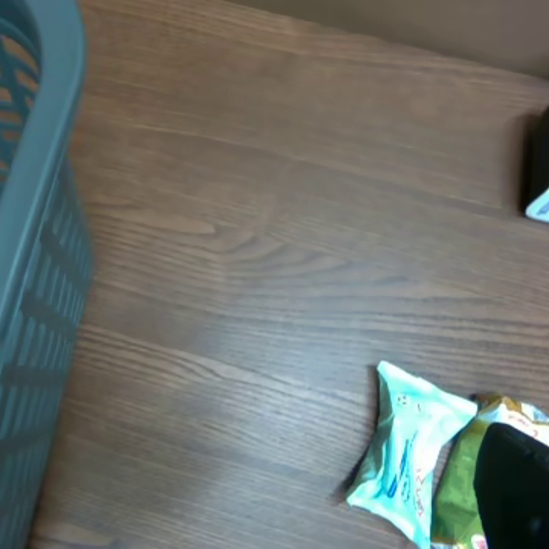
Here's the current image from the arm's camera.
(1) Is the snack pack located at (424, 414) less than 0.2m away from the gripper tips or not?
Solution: No.
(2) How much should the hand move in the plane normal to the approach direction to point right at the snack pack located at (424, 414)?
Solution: Right by 0.179m; down by 0.210m.
